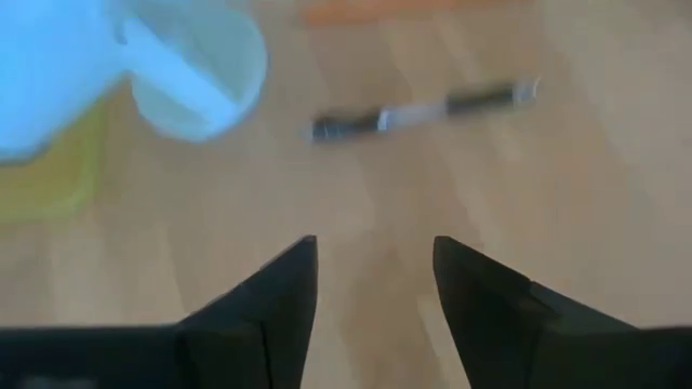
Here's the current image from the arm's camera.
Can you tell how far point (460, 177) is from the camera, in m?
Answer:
0.21
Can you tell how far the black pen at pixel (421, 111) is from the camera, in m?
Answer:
0.22
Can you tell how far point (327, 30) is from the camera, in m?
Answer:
0.24
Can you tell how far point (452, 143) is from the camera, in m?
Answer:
0.21
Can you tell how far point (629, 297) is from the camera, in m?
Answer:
0.18
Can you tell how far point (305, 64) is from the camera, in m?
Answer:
0.24
